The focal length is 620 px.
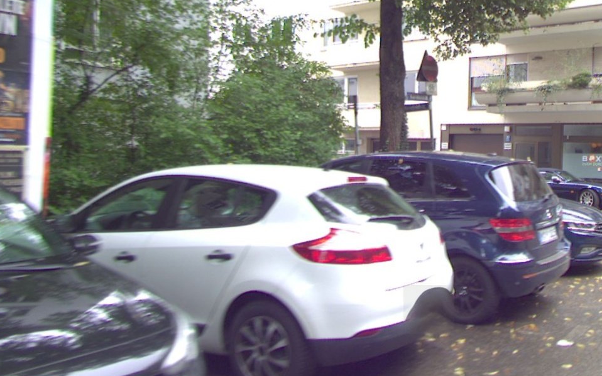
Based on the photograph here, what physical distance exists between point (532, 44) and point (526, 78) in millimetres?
1362

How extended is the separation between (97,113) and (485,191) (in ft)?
24.8

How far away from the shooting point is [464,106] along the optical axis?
85.0 ft

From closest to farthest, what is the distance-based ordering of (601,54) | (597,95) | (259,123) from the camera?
1. (259,123)
2. (597,95)
3. (601,54)

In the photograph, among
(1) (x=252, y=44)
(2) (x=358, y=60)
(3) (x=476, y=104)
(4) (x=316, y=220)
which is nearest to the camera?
(4) (x=316, y=220)

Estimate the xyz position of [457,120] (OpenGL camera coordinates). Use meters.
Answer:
(6.76, 2.82, -26.21)

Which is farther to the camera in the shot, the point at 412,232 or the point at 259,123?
the point at 259,123

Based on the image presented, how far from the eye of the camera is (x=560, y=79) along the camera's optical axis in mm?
21524

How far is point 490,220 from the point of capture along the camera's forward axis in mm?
5569

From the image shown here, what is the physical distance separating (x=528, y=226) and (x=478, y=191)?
559mm

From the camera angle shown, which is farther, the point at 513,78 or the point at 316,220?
the point at 513,78

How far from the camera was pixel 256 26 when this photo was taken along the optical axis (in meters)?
12.9

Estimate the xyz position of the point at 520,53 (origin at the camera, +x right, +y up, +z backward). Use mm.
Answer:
(8869, 5234, -24066)

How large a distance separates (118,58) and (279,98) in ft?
10.5

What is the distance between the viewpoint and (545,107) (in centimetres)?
2189

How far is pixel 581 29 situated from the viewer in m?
21.1

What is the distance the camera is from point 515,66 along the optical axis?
81.0 feet

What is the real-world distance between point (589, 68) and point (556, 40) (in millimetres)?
3104

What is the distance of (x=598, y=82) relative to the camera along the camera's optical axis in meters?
20.1

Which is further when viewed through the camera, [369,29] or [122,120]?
[369,29]

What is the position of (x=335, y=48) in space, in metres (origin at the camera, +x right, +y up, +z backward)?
(1.69, 6.44, -29.68)

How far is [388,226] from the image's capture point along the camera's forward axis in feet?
13.5

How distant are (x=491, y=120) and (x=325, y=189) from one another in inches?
878
